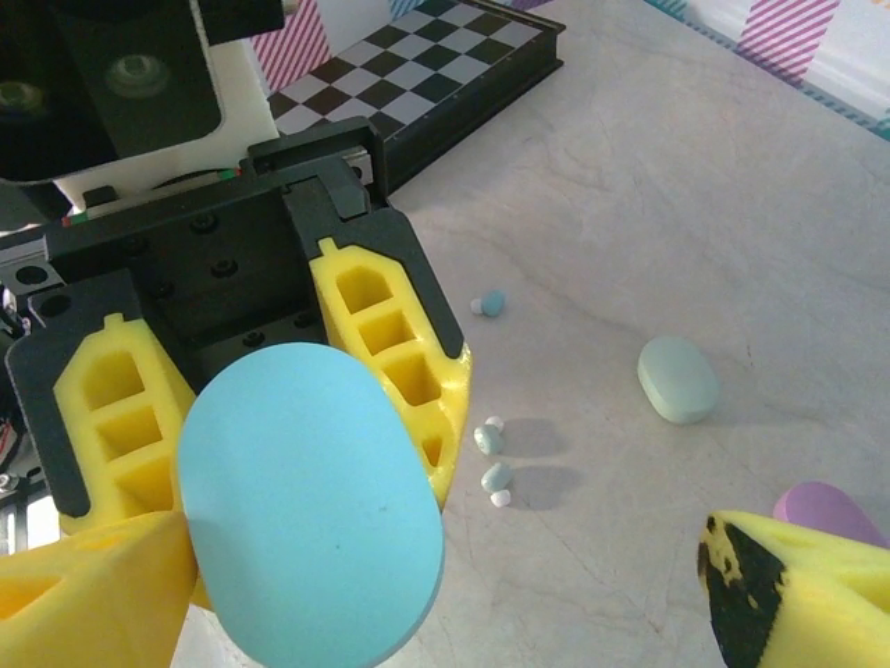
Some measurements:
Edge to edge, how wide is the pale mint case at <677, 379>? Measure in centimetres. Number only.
4.6
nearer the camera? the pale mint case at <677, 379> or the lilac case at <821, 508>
lilac case
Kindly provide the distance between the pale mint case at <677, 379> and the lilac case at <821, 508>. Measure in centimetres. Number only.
10.3
